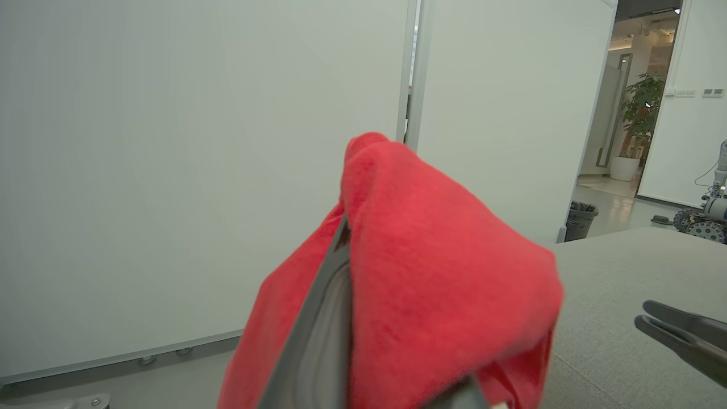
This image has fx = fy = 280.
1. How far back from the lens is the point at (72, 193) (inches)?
20.2 inches
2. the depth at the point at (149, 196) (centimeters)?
57.5 centimeters
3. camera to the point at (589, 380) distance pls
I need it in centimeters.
36.8 centimeters
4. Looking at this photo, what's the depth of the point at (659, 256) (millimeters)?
680 millimeters
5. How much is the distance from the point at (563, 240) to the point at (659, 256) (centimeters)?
76.5 centimeters
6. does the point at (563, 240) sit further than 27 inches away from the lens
Yes
